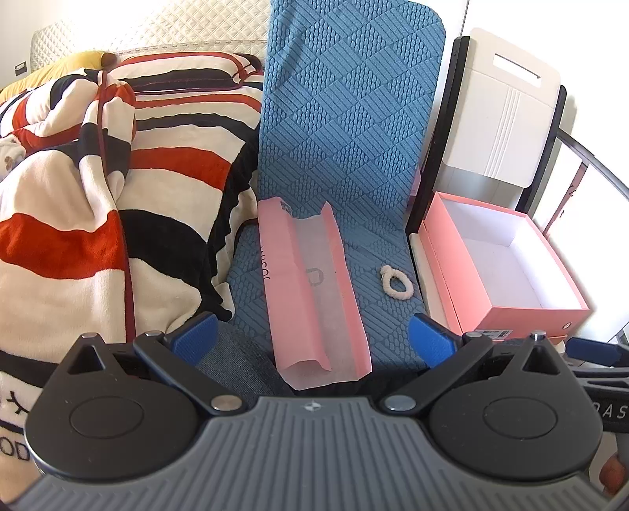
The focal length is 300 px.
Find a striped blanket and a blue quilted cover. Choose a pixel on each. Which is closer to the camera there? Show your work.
Striped blanket: pixel (127, 201), depth: about 40.5 cm
Blue quilted cover: pixel (352, 70), depth: about 51.7 cm
Compare the depths: 40.5 < 51.7
Closer to the camera: striped blanket
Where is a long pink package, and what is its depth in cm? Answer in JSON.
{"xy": [317, 332], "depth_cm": 44.7}
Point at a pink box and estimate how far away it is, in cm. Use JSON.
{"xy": [503, 282], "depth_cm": 65.0}
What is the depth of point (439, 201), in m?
0.674
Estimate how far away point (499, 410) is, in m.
0.050
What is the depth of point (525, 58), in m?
0.504
